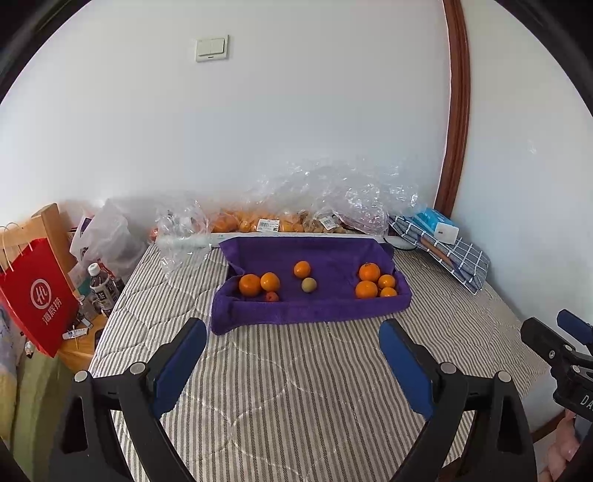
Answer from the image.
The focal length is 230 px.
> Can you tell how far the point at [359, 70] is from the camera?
That's 18.4 in.
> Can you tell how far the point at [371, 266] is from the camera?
That's 16.8 in.
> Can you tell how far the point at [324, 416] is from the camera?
That's 8.9 in.
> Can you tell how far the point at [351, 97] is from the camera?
That's 20.2 in.
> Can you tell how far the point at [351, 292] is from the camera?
That's 16.3 in.
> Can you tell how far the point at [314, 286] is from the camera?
That's 15.9 in.
